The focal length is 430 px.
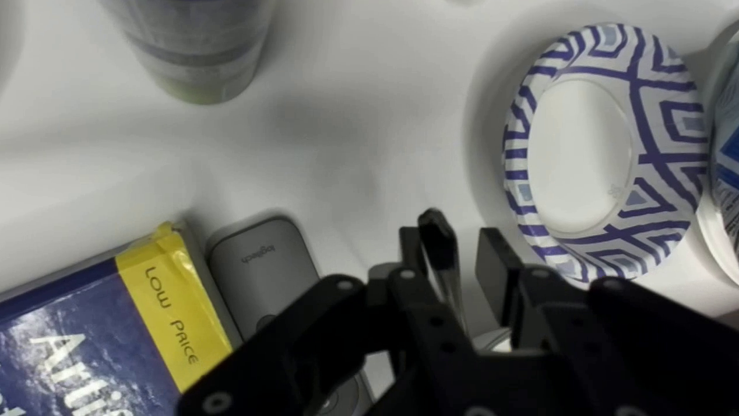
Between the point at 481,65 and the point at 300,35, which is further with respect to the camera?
the point at 481,65

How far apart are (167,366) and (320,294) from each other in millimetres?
91

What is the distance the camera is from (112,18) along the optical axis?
0.361 ft

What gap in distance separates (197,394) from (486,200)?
0.208 metres

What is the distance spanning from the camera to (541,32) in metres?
0.263

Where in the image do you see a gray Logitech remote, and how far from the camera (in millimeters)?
(258, 265), 213 millimeters

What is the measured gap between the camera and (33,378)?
153 mm

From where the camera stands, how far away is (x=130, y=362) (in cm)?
16.3

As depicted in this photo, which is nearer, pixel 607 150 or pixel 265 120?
pixel 265 120

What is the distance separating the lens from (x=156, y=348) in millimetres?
165

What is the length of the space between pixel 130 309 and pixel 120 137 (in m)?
0.080

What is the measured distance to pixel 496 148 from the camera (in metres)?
0.258

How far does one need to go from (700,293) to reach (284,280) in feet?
1.032

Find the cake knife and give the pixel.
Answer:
(443, 254)

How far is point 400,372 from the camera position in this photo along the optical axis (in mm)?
107

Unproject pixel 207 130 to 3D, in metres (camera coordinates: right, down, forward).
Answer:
(-0.078, -0.037, 0.206)

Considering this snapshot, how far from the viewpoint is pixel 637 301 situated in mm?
112

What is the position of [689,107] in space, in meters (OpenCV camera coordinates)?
(0.196, -0.062, 0.261)

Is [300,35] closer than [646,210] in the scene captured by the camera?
Yes
